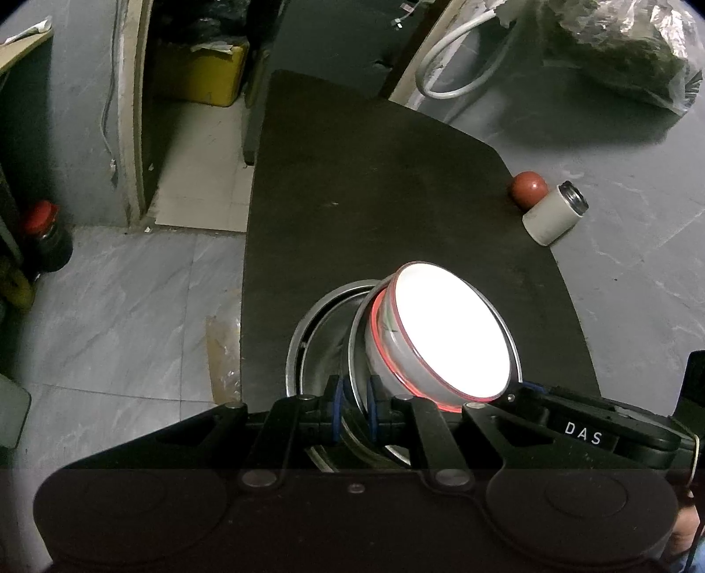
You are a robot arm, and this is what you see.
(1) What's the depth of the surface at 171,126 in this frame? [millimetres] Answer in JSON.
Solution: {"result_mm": 1259}
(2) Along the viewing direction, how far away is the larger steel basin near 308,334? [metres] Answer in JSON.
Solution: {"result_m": 0.218}
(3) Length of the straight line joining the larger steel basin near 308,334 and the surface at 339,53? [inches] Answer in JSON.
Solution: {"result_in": 44.3}
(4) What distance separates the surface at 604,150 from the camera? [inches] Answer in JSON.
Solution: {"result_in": 15.6}
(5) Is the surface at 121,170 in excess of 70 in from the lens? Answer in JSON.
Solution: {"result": false}
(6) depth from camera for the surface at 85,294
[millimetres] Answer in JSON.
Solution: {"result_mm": 821}
